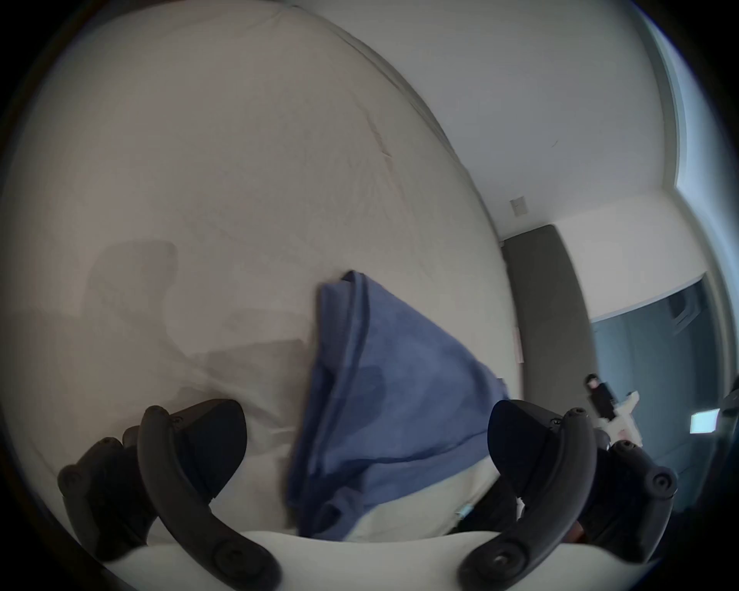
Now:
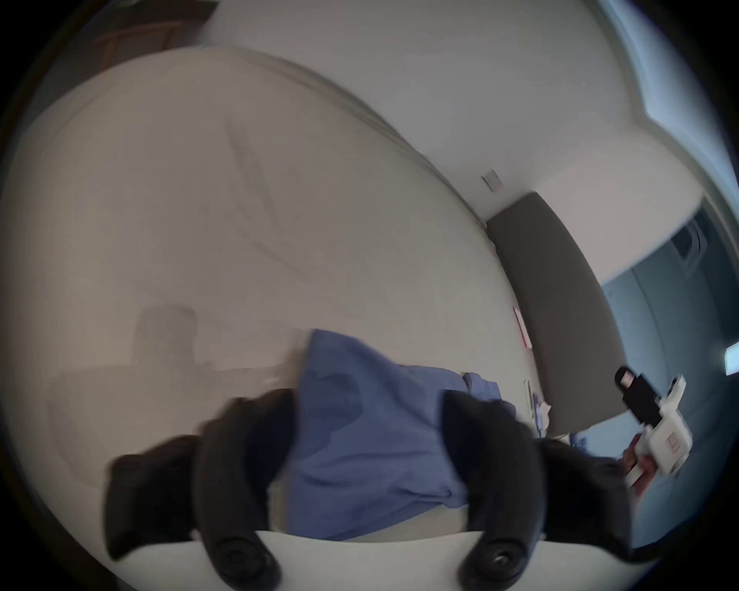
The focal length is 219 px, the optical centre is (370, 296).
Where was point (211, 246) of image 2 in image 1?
[392, 252]
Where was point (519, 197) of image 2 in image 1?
[538, 227]
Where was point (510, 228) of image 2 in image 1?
[524, 252]
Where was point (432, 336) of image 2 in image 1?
[480, 340]
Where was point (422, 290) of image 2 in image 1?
[476, 304]
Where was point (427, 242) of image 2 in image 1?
[476, 262]
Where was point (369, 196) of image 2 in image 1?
[449, 216]
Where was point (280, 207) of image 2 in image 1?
[416, 223]
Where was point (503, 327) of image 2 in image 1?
[508, 341]
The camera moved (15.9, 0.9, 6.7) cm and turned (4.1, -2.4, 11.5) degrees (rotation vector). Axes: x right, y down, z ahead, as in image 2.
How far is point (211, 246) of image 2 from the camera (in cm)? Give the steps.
Same point in image 1: (392, 252)
Lens distortion: too large to triangulate
Depth by eye: about 15.2 cm
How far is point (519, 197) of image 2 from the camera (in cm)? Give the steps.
Same point in image 1: (538, 227)
Lens distortion: too large to triangulate
Depth by eye: about 127.3 cm
